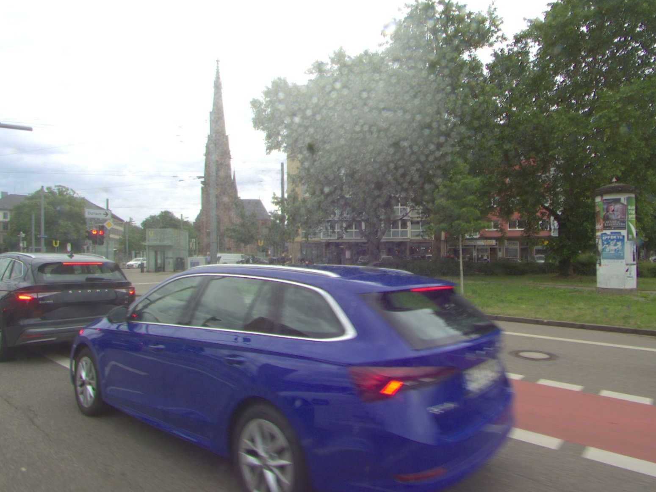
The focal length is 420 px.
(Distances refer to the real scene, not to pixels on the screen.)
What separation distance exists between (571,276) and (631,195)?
41.4ft

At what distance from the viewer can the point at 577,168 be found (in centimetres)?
2343

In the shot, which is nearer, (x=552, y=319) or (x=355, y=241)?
(x=552, y=319)

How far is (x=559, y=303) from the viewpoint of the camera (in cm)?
1381

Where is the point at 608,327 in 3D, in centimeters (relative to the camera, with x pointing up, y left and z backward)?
(-173, -617, -867)

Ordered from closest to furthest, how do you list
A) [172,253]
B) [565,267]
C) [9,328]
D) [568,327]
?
[9,328] < [568,327] < [565,267] < [172,253]

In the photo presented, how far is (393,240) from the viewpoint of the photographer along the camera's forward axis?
168 feet

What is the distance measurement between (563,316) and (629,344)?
2.81m

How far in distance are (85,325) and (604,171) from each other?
22.0m

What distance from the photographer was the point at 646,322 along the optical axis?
8.95 m

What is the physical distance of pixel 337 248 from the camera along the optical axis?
177 ft

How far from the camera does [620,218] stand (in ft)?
50.1

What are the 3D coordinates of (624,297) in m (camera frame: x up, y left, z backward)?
(-1.81, -10.95, -14.56)

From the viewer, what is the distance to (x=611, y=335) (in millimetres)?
8225

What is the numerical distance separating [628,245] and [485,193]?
35.1 ft

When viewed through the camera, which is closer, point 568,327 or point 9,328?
point 9,328

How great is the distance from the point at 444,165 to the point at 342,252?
29210 millimetres

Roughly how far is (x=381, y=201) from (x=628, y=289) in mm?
16234

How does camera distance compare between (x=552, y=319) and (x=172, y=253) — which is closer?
(x=552, y=319)

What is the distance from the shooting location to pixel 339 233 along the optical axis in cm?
4530

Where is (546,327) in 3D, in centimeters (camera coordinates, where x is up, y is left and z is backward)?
(-182, -506, -927)

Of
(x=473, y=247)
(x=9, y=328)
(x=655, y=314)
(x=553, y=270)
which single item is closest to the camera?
(x=9, y=328)

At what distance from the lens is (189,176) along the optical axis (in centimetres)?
2650
